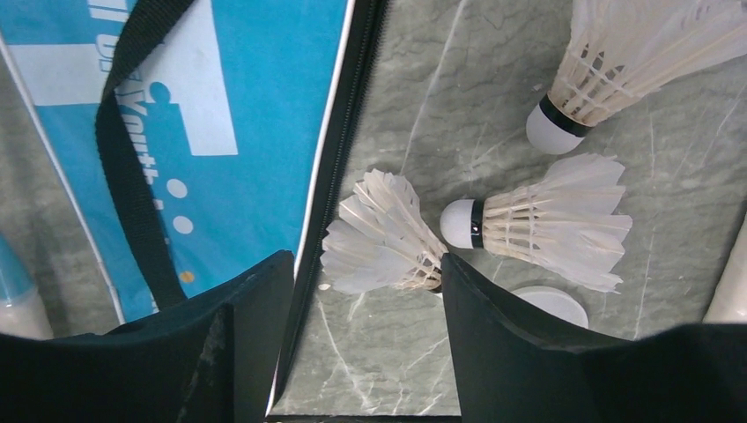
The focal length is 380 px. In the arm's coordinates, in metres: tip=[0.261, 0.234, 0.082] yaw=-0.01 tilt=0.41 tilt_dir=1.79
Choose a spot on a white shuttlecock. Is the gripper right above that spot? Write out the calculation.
White shuttlecock: at (548, 224)
Spot straight below the gripper: (379, 203)
Offset right in the picture ≈ 0.079 m
Offset up in the picture ≈ 0.000 m
Picture right, in the arm's axes = (cos(yaw), sin(yaw)) = (cos(-0.01), sin(-0.01)) = (1.000, -0.010)
Picture up, in the arm's axes = (-sin(yaw), cos(yaw)) = (0.010, 1.000)
Move = offset right × picture right + offset up × picture up = 0.079 × (1.000, -0.010) + 0.000 × (0.010, 1.000) = (0.079, -0.001) m
Goal = tip + move = (0.261, 0.234) + (0.079, -0.001) = (0.340, 0.233) m
Length of the move = √(0.079² + (-0.001)²) = 0.079 m
Lined up (within 0.02 m)? 0.079 ≥ 0.02, so no
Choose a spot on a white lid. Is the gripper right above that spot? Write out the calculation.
White lid: at (548, 299)
Spot straight below the gripper: (379, 203)
Offset right in the picture ≈ 0.105 m
Offset up in the picture ≈ -0.075 m
Picture right, in the arm's axes = (cos(yaw), sin(yaw)) = (cos(-0.01), sin(-0.01)) = (1.000, -0.010)
Picture up, in the arm's axes = (-sin(yaw), cos(yaw)) = (0.010, 1.000)
Move = offset right × picture right + offset up × picture up = 0.105 × (1.000, -0.010) + (-0.075) × (0.010, 1.000) = (0.104, -0.076) m
Goal = tip + move = (0.261, 0.234) + (0.104, -0.076) = (0.365, 0.158) m
Length of the move = √(0.104² + (-0.076)²) = 0.129 m
Lined up (within 0.02 m)? 0.129 ≥ 0.02, so no
